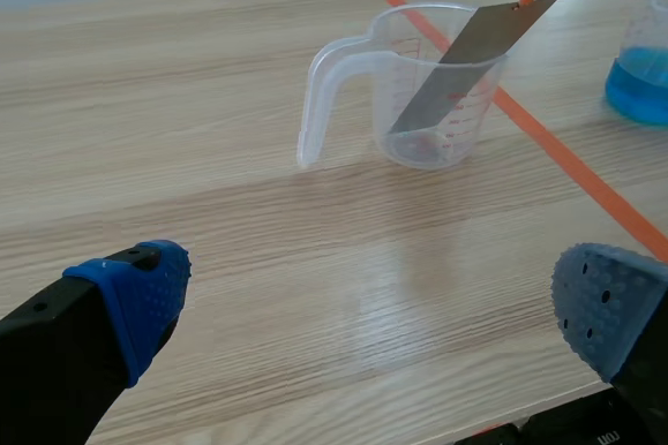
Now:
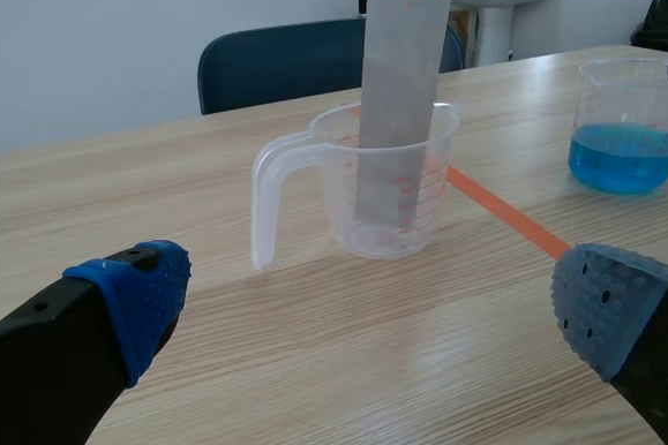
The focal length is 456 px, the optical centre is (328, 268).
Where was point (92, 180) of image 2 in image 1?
[119, 53]
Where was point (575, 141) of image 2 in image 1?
[618, 64]
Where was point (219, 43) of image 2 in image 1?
out of view
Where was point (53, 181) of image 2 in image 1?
[77, 50]
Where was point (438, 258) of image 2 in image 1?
[471, 173]
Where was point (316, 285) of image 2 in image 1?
[357, 188]
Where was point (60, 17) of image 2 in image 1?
out of view
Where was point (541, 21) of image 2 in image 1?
out of view
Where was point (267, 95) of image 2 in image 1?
out of view
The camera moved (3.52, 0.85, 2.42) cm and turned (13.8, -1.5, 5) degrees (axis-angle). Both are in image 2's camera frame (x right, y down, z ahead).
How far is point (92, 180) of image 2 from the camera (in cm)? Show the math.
Same point in image 1: (119, 53)
Lens distortion: small
With the camera's turn undone = (119, 53) rotated by (-13.8, 1.5, -5) degrees = (136, 194)
Disparity in x = 136 - 92 = 44 px
Pixels from centre = 136 - 328 = -192 px
Depth = (focal length * move right - pixels from centre * move ahead) / disparity = (456 * 3.52 - (-192) * 2.42) / 44 = (1605.12 - (-464.64)) / 44 = 2069.76 / 44 = 47.0 cm
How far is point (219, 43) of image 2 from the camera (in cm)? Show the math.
Same point in image 1: out of view, so can't triangulate
Estimated depth: about 70.2 cm
